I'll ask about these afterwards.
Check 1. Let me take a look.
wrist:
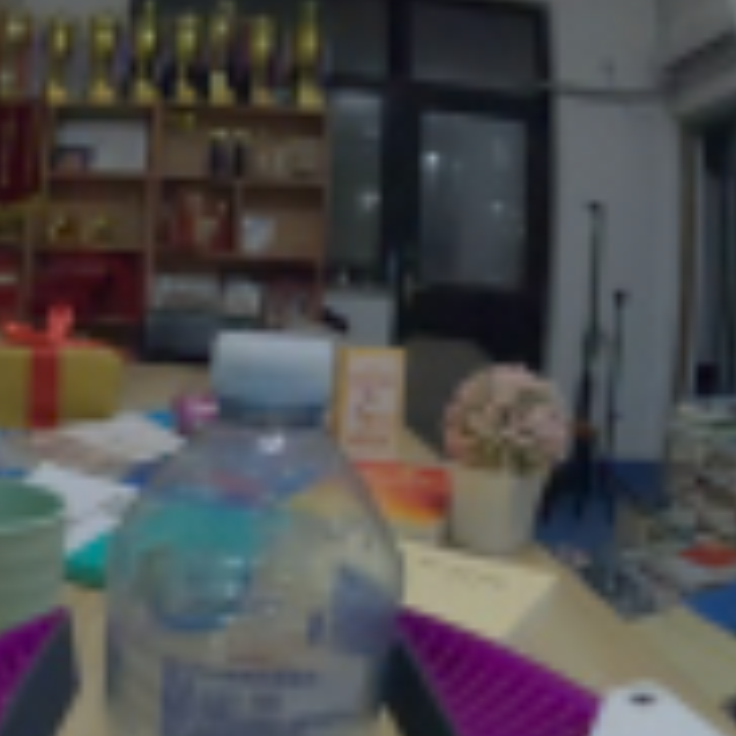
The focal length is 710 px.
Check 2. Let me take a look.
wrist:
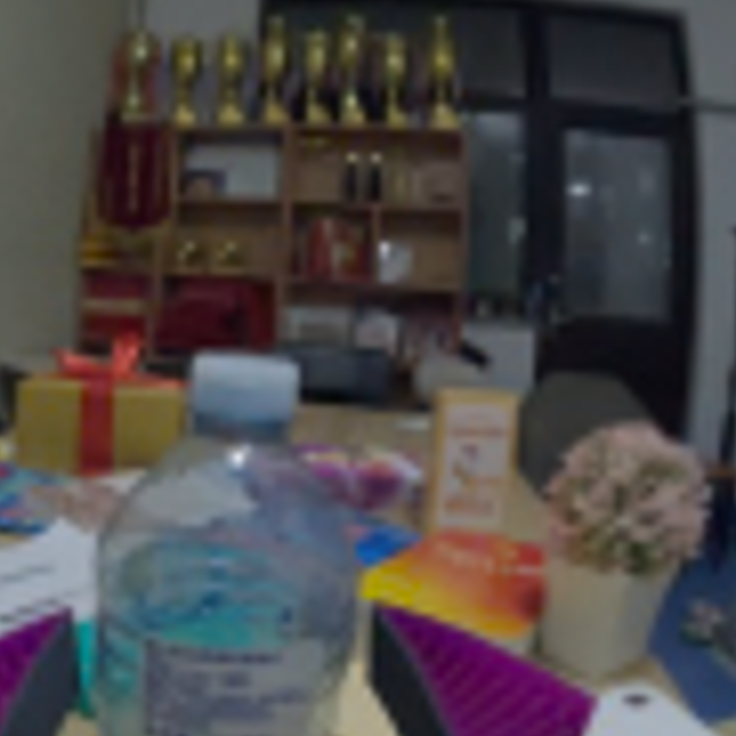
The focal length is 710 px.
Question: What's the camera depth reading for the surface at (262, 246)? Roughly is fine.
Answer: That's 11 feet.

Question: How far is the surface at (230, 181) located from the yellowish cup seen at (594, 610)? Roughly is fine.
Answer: Roughly 11 feet in a straight line.

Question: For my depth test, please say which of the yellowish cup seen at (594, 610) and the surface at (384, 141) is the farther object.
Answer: The surface at (384, 141) is farther.

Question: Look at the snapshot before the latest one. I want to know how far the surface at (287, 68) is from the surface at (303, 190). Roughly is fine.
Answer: Somewhere around 2 feet.

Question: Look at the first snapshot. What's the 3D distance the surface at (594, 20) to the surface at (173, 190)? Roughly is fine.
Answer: I'd say 9 feet.

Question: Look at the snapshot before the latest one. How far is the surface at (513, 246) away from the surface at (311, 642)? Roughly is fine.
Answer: I get 13 feet.

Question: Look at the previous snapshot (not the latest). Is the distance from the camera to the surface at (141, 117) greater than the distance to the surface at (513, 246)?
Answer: No

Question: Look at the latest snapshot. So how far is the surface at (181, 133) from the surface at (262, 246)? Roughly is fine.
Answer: approx 2 feet

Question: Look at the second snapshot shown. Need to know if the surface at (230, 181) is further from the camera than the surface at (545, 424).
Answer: Yes

